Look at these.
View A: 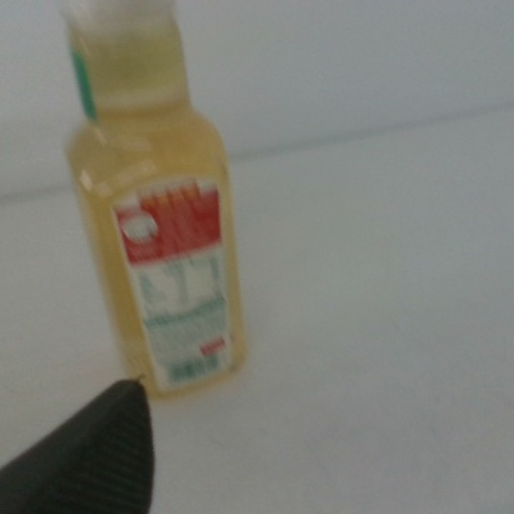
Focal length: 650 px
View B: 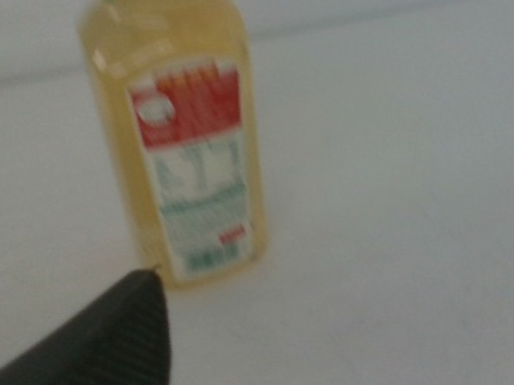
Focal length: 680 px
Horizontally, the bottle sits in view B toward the left.
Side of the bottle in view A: left.
